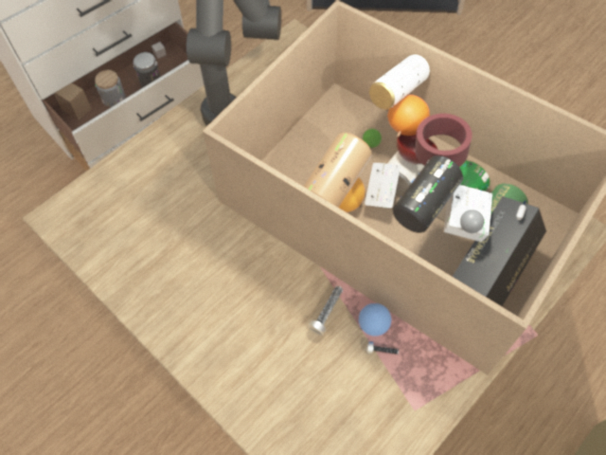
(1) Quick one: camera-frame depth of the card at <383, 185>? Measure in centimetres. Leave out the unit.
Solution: 118.8
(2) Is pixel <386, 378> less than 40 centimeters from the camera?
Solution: Nope.
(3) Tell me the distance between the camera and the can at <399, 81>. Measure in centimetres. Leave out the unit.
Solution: 110.1
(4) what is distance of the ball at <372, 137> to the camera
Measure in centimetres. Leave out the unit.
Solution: 127.5
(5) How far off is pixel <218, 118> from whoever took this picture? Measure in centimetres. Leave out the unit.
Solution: 107.0
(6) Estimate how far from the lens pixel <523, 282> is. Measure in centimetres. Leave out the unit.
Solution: 114.7
